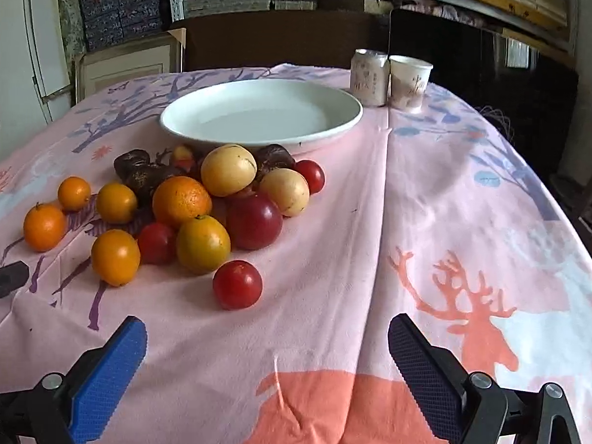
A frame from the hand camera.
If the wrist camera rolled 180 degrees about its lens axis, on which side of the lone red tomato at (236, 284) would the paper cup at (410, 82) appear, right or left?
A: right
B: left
B
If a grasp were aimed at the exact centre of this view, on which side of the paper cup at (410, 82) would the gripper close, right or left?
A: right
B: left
B
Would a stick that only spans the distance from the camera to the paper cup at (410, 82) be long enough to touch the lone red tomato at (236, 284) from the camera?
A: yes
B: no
A
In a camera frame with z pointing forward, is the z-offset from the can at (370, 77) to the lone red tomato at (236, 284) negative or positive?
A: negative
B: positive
A
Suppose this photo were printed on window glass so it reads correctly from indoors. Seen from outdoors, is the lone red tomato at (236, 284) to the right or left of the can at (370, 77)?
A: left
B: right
B
